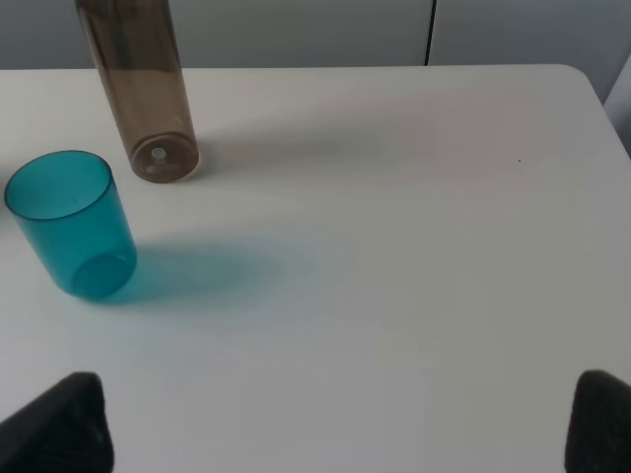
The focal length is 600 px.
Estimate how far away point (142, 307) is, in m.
0.44
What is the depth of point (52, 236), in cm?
39.0
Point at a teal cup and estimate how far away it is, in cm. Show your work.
Position in the image: (62, 199)
Edge pixels: (40, 157), (120, 287)
Size in the image = √((120 − 40)² + (287 − 157)²) = 153 px
Actual size ≈ 10.6 cm
Distance = focal length × actual size / size in the image = 600 × 10.6 / 153 = 41.6 cm
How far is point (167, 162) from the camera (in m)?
0.52
